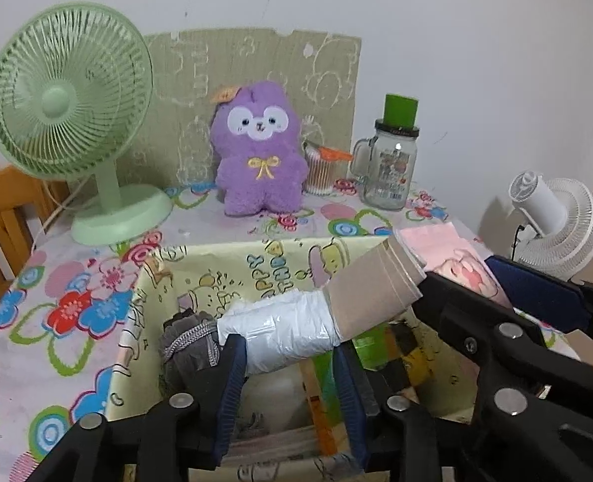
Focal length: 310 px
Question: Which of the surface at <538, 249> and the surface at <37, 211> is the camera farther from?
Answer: The surface at <538, 249>, I'd say.

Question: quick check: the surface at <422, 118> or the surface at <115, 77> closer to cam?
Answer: The surface at <115, 77> is the nearer one.

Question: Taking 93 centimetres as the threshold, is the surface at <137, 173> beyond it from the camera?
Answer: Nope

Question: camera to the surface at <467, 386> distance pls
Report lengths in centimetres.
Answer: 14.4 centimetres or so.

